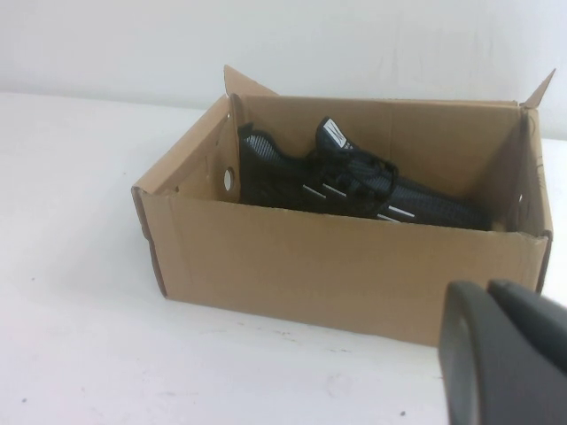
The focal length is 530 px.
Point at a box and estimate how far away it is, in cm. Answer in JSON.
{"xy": [336, 266], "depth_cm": 40.8}
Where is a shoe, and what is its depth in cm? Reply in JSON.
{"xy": [354, 181], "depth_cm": 51.9}
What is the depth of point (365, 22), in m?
0.717
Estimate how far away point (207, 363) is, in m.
0.446
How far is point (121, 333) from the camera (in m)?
0.482
